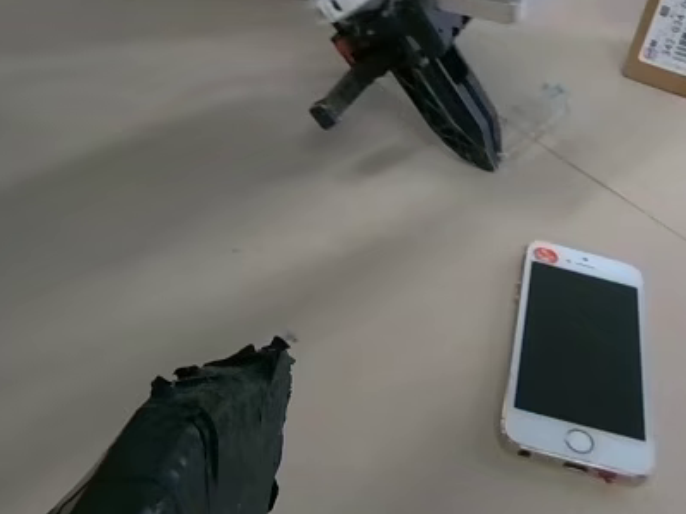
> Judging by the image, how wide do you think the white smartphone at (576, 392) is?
2.1 inches
